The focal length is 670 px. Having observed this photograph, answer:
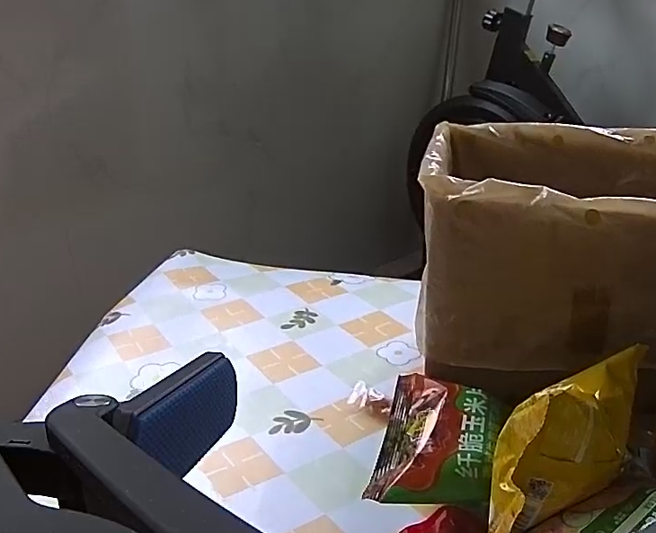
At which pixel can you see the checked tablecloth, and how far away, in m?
(248, 341), 0.623 m

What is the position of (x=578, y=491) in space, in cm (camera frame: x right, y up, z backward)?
(13.2, -12.6, -34.0)

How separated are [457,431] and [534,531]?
72mm

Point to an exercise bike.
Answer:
(523,67)

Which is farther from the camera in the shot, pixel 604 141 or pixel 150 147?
pixel 150 147

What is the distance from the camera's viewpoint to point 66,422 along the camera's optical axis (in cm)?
9.5

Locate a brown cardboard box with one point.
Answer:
(607, 278)

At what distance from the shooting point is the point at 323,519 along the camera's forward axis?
1.377 ft

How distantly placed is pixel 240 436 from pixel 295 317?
0.187 m

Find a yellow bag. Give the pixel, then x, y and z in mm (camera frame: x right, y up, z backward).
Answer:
(567, 444), at (120, -94, -328)

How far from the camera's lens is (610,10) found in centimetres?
142.8

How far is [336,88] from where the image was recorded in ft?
5.077

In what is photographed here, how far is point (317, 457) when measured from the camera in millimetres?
475

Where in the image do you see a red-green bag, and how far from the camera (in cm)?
[437, 435], 36.8 cm

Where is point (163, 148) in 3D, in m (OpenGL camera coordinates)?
(-0.330, 0.224, -1.300)

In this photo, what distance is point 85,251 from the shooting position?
1254 millimetres

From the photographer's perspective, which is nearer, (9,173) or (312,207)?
(9,173)

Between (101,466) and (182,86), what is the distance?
1281mm

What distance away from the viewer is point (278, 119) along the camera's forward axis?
1467 mm

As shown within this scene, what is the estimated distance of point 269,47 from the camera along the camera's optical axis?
4.557ft

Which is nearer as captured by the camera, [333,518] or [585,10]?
[333,518]

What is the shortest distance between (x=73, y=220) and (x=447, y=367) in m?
0.961
